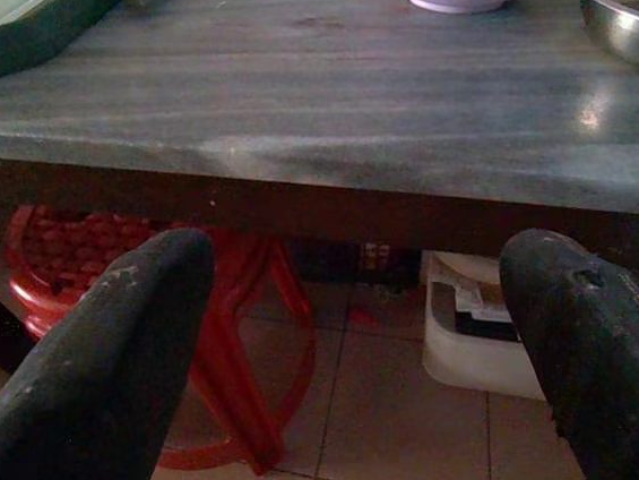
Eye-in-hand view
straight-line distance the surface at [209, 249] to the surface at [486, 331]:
69 cm
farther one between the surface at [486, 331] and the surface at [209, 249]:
the surface at [486, 331]
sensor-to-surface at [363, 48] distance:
23 cm
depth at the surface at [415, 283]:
94 cm
